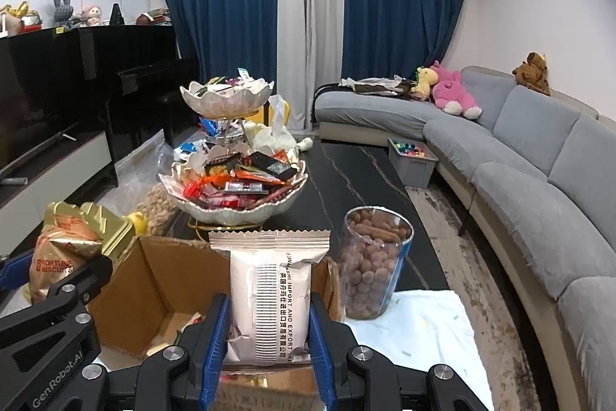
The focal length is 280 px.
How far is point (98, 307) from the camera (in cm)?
23.8
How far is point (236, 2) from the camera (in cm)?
186.3
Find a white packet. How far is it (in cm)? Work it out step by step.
Pixel: (268, 264)
Edge pixels: (269, 231), (272, 364)
Span in pixels = sqrt((272 - 269)^2 + (364 - 231)^2) = 133 px
True span: about 5.1 cm
Depth = focal length * true span / span in pixels = 280 * 5.1 / 133 = 10.7 cm
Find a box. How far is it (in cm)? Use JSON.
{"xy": [166, 280], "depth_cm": 34.8}
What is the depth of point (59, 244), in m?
0.124
